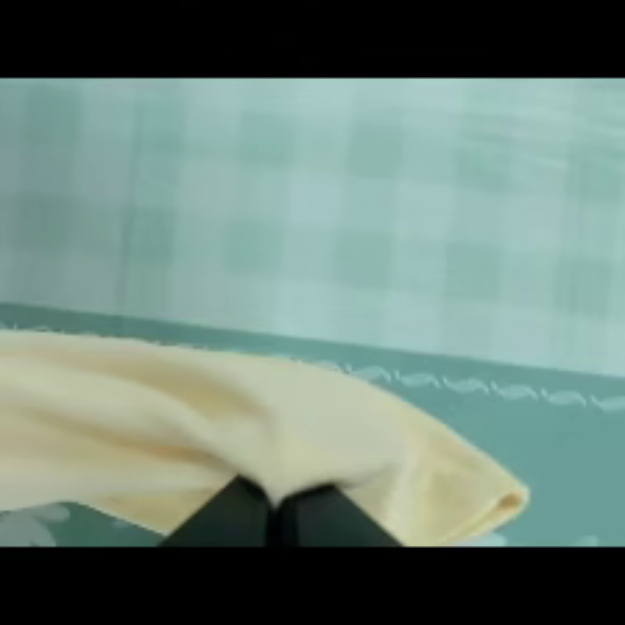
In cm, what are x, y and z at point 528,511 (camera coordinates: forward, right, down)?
(46.1, 18.5, 11.8)

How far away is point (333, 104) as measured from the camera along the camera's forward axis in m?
0.472

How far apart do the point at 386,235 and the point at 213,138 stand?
0.482 feet

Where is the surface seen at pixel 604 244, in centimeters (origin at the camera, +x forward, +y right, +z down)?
(46.4, 24.0, -7.5)

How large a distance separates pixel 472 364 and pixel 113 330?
264mm

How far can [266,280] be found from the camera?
0.470 metres

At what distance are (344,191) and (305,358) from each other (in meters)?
0.126

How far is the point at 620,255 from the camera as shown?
1.521 feet

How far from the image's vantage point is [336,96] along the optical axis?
472 millimetres

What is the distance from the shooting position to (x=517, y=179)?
18.38 inches

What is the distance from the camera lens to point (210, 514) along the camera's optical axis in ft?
0.478

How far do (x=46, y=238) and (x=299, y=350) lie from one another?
206 millimetres

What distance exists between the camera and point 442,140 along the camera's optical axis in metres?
0.469

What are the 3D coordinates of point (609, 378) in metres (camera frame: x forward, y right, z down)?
(0.462, 0.243, 0.022)

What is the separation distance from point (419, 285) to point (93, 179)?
254 millimetres

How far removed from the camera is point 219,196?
0.473m

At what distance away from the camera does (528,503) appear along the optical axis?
0.461m

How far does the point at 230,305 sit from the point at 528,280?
0.714 ft
